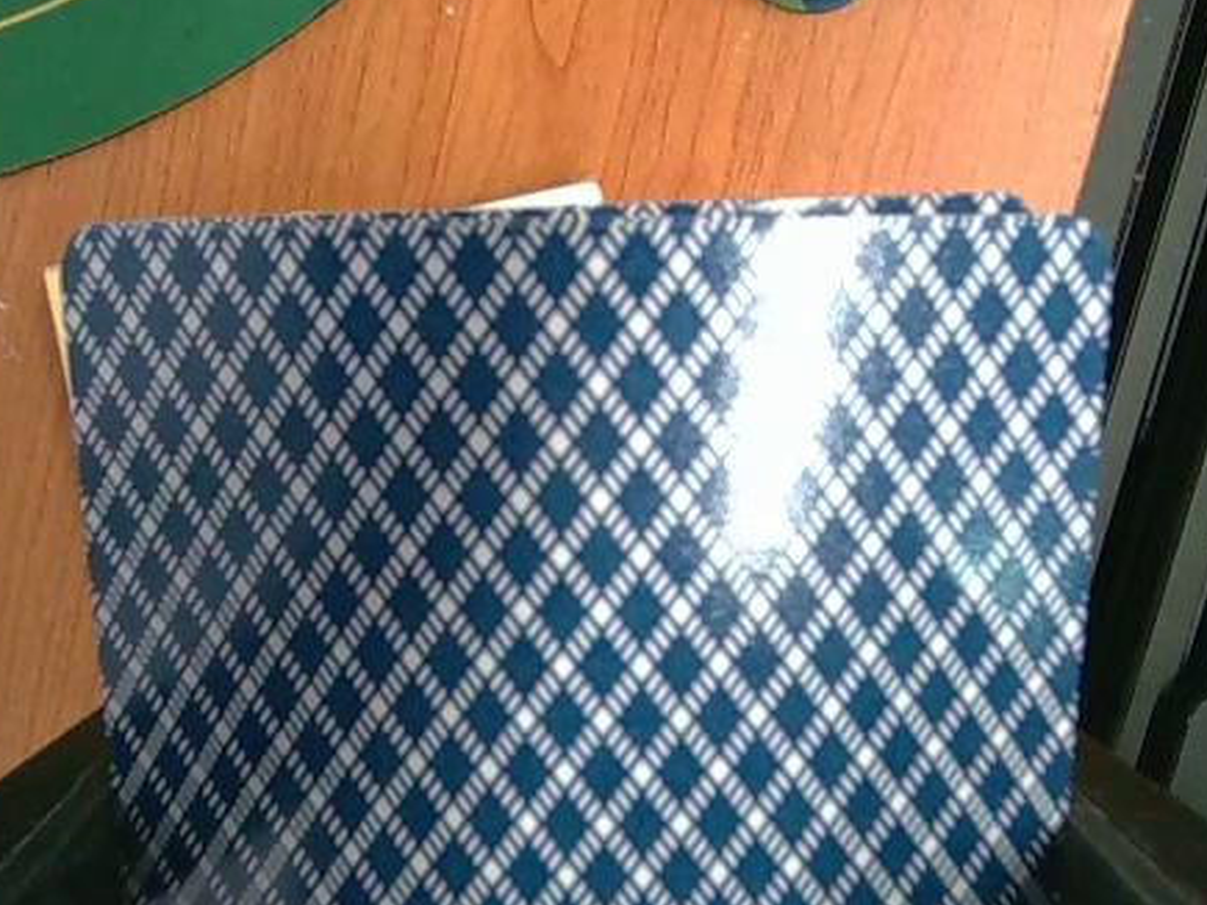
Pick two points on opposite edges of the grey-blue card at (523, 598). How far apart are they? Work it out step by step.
Physical span ≈ 6.1 cm
Endpoints: (95, 598), (1083, 598)
Span in the image = 1083 − 95 = 988 px
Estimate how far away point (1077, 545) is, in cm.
6.3
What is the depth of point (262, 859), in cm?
6.6
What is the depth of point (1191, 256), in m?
0.262
